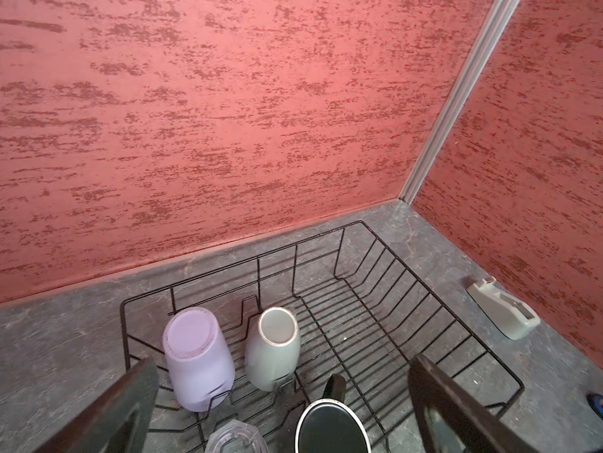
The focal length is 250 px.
Someone sharing the camera's viewpoint is told to glance toward the lilac tumbler. With 12 o'clock straight ahead, should they glance nearer 9 o'clock or 3 o'clock? Answer: 9 o'clock
If only the left half of the picture were kept, would the lilac tumbler be cropped out? Answer: no
